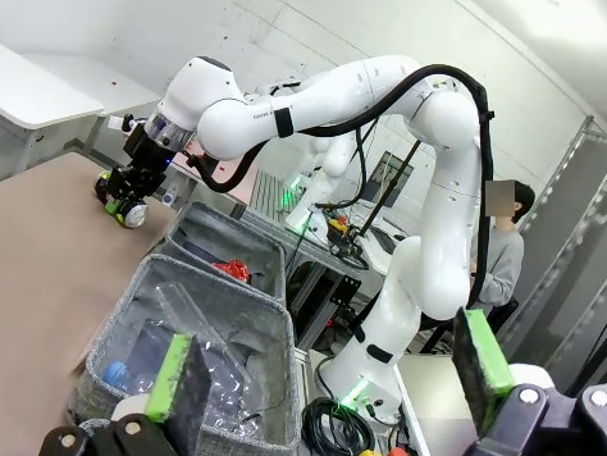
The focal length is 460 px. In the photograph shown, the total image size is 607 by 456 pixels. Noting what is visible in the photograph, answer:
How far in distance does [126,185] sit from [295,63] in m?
3.051

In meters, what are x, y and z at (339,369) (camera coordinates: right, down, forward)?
(0.079, 0.312, 0.989)

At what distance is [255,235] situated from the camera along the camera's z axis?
991mm

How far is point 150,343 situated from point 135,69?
136.12 inches

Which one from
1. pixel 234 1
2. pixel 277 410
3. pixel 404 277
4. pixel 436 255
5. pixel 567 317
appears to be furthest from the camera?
pixel 234 1

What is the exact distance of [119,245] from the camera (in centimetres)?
77.8

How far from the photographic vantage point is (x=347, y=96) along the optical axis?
772 mm

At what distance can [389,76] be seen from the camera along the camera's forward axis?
0.771 metres

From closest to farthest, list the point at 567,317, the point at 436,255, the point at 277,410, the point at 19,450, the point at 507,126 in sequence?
the point at 19,450, the point at 277,410, the point at 436,255, the point at 567,317, the point at 507,126

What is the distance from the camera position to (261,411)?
548mm

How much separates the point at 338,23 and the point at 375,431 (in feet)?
10.929

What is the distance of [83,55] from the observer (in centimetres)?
281.6

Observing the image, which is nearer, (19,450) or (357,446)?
(19,450)

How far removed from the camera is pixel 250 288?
0.671 m

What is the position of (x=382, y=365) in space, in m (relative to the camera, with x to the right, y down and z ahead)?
(0.165, 0.290, 0.940)

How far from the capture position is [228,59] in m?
3.558

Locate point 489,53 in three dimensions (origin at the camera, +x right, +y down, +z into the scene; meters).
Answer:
(1.616, -1.509, 3.611)

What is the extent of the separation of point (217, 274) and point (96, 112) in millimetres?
1124

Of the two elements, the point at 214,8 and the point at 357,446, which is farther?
the point at 214,8

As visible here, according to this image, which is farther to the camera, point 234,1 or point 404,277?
point 234,1

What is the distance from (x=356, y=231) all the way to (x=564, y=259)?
6.363 feet

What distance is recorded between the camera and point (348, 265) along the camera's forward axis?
208.9 centimetres

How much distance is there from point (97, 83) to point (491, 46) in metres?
3.148
